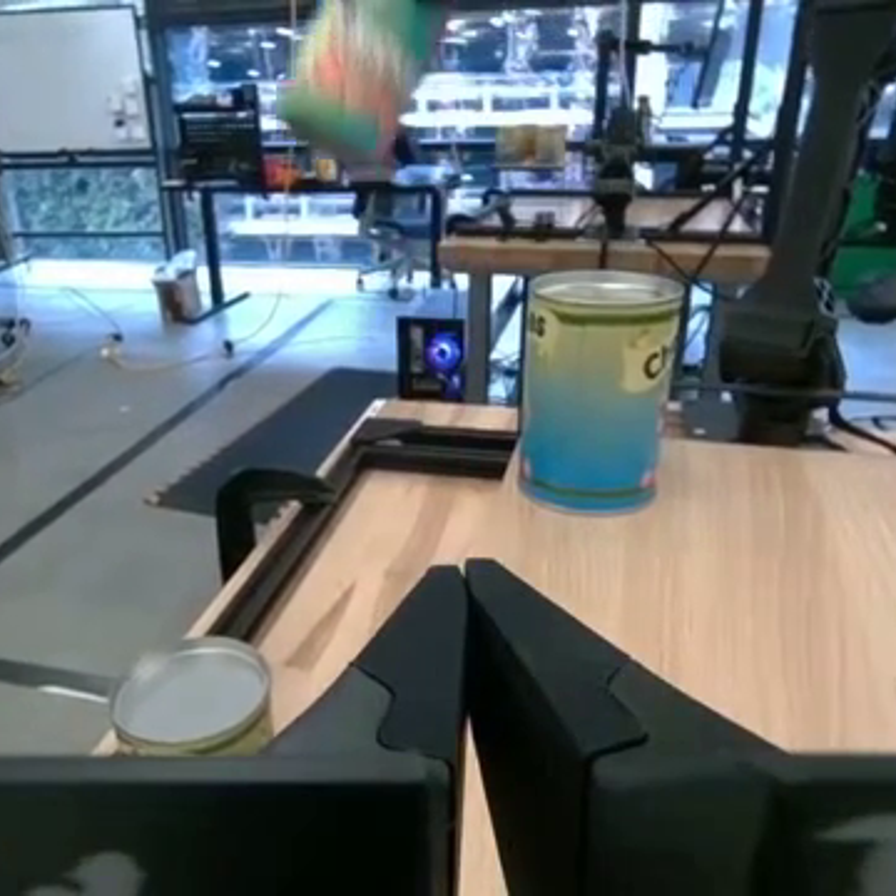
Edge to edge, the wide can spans 62mm.
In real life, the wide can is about 109mm long.
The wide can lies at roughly 344mm from the camera.
